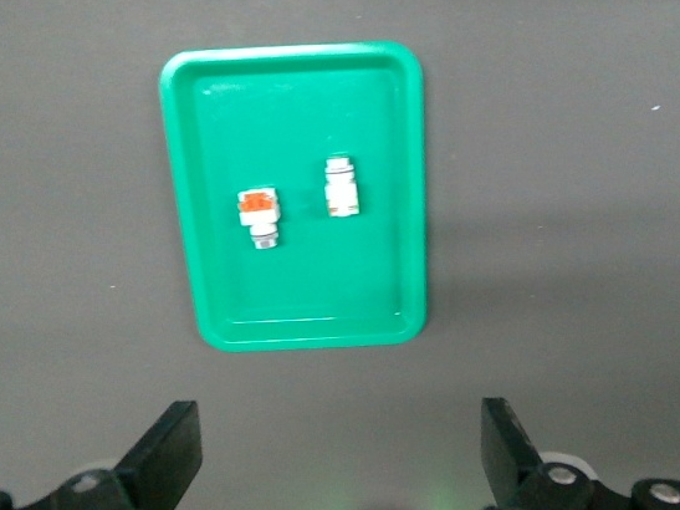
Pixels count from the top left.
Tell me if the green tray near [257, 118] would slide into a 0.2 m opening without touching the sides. No
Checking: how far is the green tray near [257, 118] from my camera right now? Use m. Around 0.517 m.
